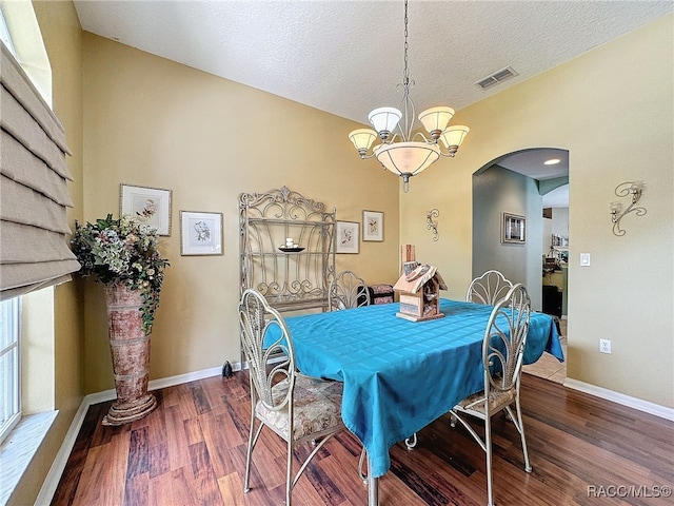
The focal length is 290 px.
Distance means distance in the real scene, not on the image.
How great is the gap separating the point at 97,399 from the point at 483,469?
2887 millimetres

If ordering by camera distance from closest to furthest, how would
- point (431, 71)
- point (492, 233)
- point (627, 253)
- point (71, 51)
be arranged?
point (71, 51)
point (627, 253)
point (431, 71)
point (492, 233)

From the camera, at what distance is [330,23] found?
7.18 feet

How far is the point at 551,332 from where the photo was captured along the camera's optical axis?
1.92 metres

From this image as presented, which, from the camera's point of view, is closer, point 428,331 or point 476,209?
point 428,331

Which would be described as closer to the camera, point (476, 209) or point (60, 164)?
point (60, 164)

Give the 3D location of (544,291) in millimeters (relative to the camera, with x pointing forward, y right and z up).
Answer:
(5574, 4064, -751)

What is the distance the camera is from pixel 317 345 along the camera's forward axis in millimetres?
1425

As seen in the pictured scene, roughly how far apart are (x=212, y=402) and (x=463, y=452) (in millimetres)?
1904

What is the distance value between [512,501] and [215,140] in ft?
11.3

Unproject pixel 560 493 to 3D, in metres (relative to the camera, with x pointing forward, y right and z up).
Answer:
(1.43, 1.12, -1.21)

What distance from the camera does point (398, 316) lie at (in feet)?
6.49

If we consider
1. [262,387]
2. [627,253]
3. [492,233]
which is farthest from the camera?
[492,233]

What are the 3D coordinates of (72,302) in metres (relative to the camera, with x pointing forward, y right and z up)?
(2.00, -1.86, -0.34)

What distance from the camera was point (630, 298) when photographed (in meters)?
2.29

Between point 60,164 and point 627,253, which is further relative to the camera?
point 627,253

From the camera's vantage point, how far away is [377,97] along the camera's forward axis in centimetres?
324

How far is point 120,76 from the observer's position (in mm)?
2443

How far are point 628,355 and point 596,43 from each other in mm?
2596

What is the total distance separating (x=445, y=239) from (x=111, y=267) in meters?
3.47

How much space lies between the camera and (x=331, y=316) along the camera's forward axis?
2020 mm

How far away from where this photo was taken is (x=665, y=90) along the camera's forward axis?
6.99 ft

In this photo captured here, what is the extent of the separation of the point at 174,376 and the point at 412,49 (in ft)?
11.9
